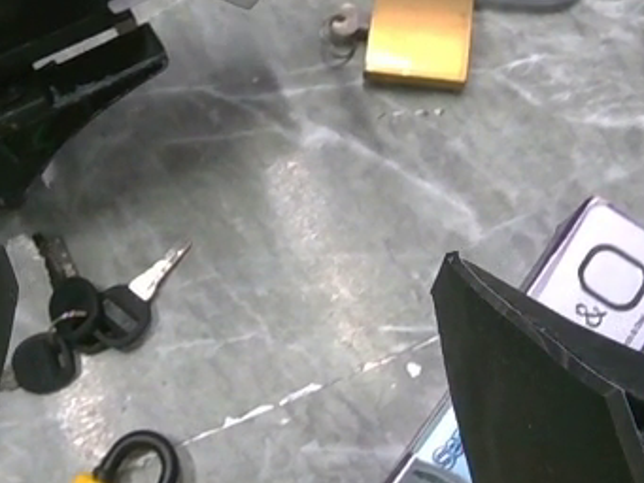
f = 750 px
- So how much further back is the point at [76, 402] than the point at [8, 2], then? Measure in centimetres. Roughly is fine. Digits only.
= 8
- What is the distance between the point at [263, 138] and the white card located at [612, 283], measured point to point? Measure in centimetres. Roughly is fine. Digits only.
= 17
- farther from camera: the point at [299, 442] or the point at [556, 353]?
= point at [299, 442]
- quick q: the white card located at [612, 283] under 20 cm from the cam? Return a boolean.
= false
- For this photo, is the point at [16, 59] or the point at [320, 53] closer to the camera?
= point at [16, 59]
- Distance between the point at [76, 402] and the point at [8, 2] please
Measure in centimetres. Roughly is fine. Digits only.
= 18
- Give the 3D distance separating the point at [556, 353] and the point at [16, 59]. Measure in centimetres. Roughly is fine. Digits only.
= 24
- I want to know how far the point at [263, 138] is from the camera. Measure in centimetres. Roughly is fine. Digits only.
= 37
